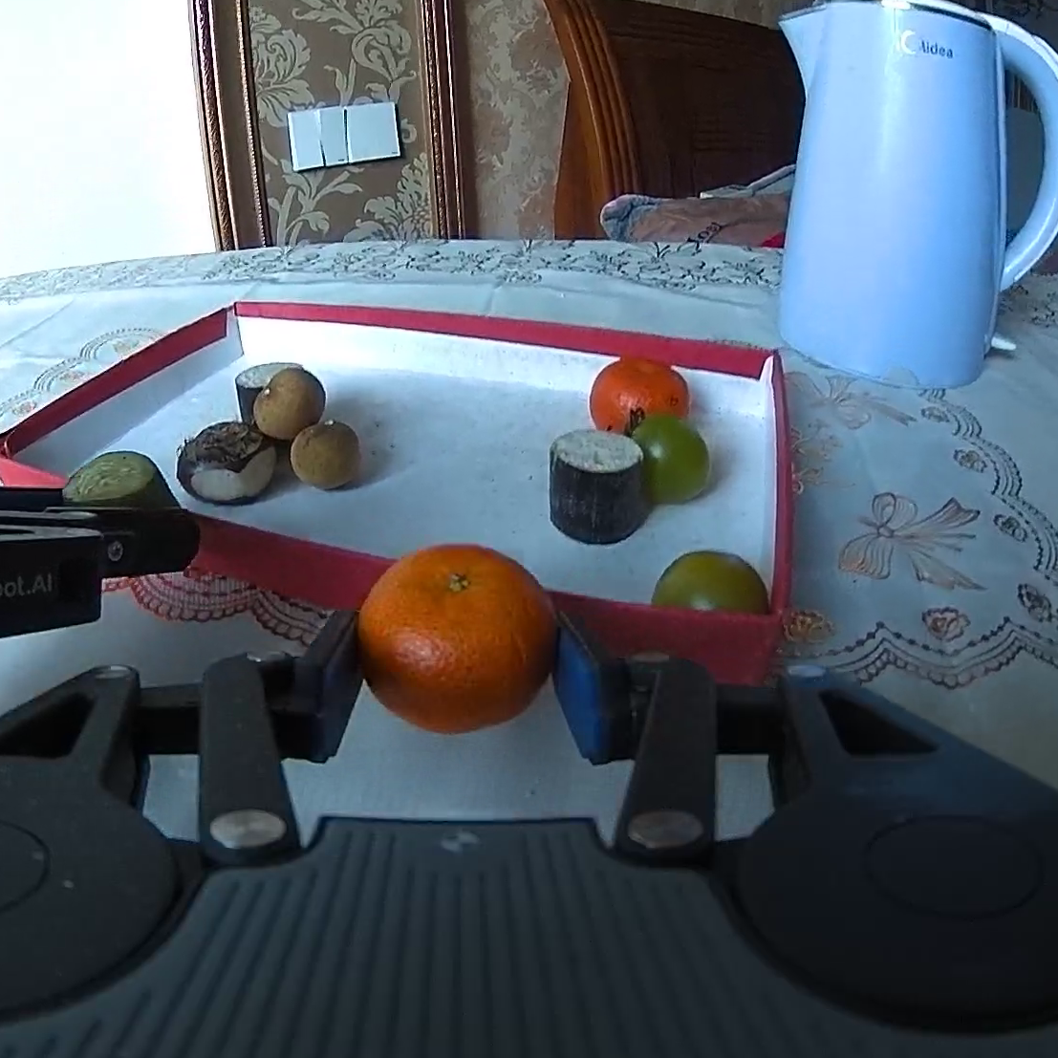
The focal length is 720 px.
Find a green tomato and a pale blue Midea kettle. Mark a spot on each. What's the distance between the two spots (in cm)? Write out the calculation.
Green tomato: at (677, 456), depth ≈ 25.3 cm
Pale blue Midea kettle: at (899, 262), depth ≈ 34.2 cm
Difference across the image ≈ 20.6 cm
Depth difference = 34.2 - 25.3 = 8.9 cm
Straight-line distance = sqrt(difference across the image^2 + depth difference^2) = sqrt(20.6^2 + 8.9^2) = 22.4 cm
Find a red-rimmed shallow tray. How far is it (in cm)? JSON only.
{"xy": [454, 404], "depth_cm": 35.4}
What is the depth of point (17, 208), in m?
0.84
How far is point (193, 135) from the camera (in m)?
0.89
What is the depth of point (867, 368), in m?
0.37
